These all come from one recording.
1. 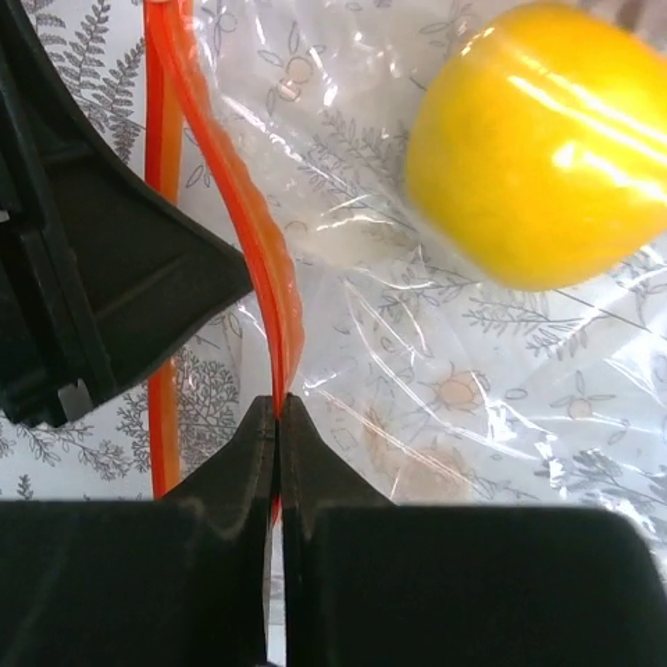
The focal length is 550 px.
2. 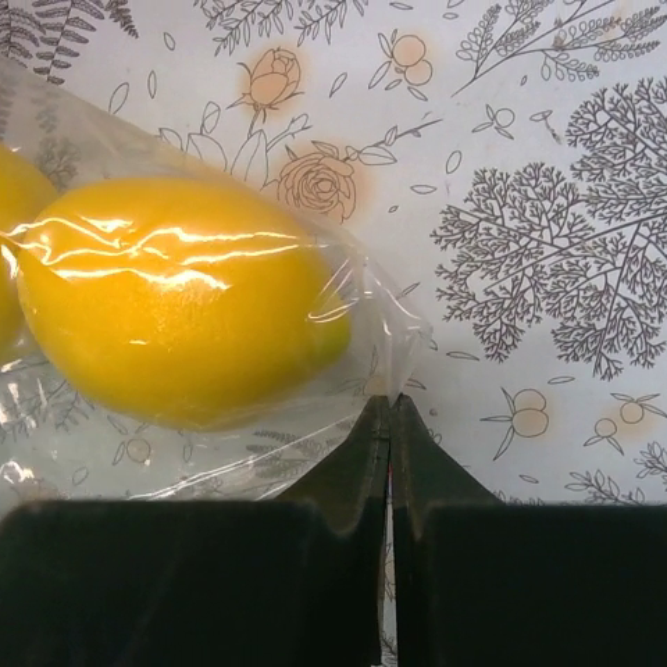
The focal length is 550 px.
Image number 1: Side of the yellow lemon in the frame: right.
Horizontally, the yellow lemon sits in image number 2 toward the left.
